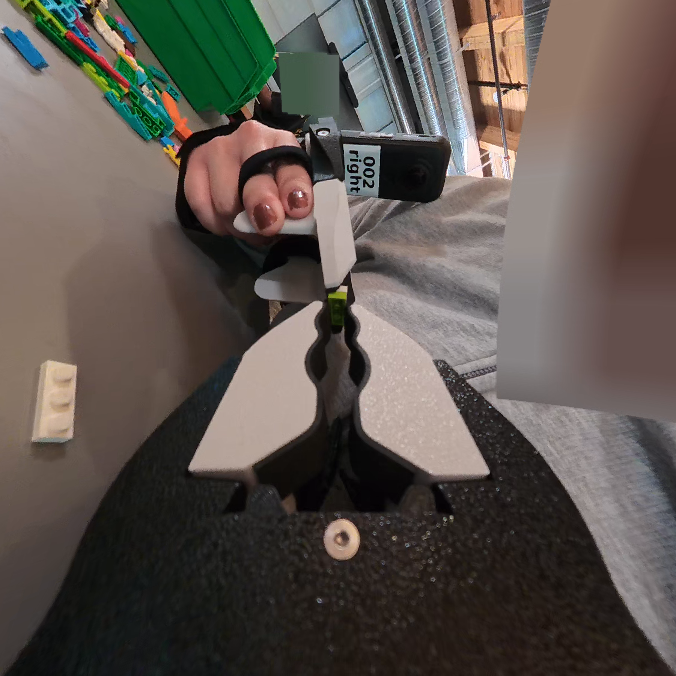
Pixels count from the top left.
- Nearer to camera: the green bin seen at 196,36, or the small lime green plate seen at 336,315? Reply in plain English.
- Should be the small lime green plate.
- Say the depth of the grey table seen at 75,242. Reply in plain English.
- Roughly 12.6 centimetres.
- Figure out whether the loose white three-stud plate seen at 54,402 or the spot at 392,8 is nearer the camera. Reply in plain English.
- The loose white three-stud plate seen at 54,402 is closer.
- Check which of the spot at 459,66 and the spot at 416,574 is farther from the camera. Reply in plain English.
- I think the spot at 459,66.
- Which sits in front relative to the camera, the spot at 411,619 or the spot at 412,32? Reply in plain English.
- I'd say the spot at 411,619.
